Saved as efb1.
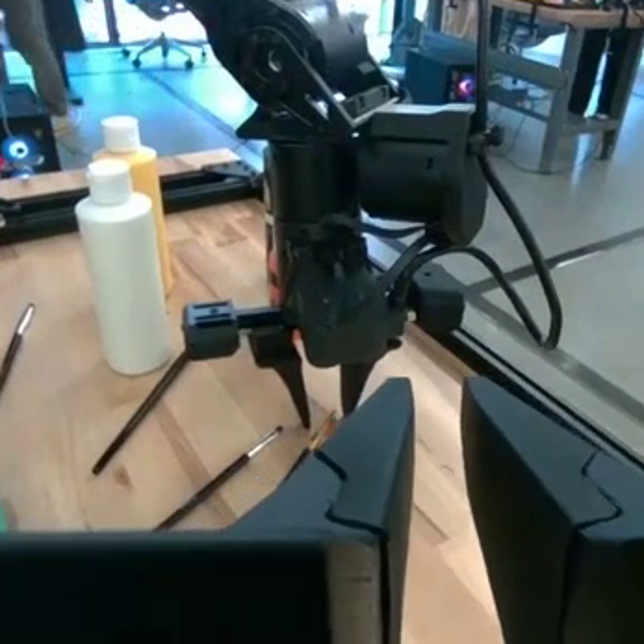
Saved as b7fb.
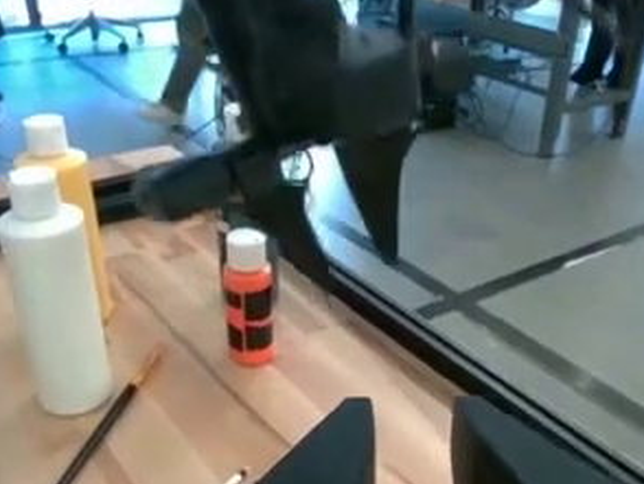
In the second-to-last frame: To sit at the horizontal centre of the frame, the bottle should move right.
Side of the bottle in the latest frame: left.
